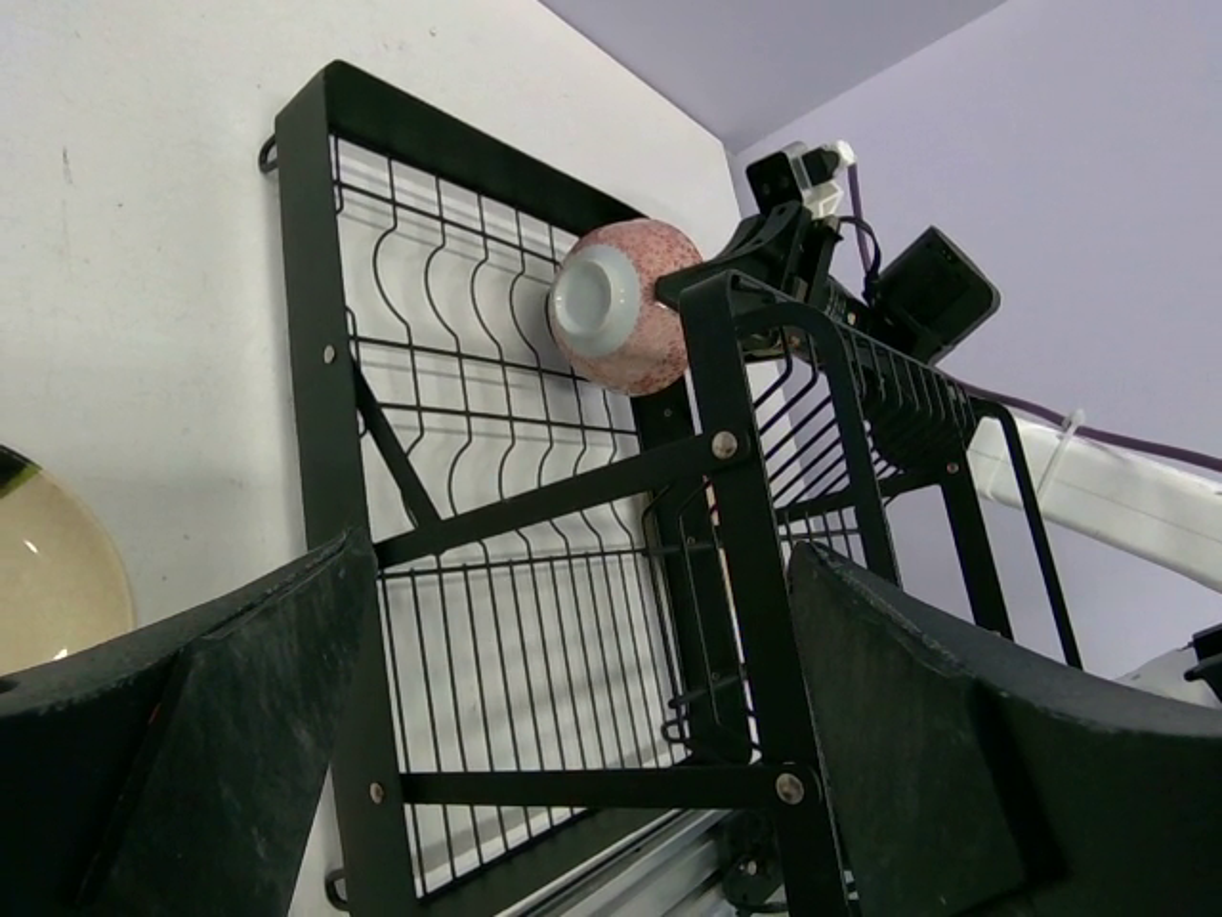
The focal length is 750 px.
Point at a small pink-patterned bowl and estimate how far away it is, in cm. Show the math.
Pixel: (621, 339)
Edges: (611, 388), (631, 221)
Size in pixels = √((631 - 611)² + (388 - 221)²) = 168 px
True size ≈ 11.2 cm
Depth = focal length · true size / size in pixels = 750 · 11.2 / 168 = 50.0 cm
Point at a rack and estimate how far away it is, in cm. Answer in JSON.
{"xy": [579, 673], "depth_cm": 49.5}
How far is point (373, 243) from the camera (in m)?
0.433
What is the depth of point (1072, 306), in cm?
76.7
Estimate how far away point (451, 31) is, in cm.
56.5
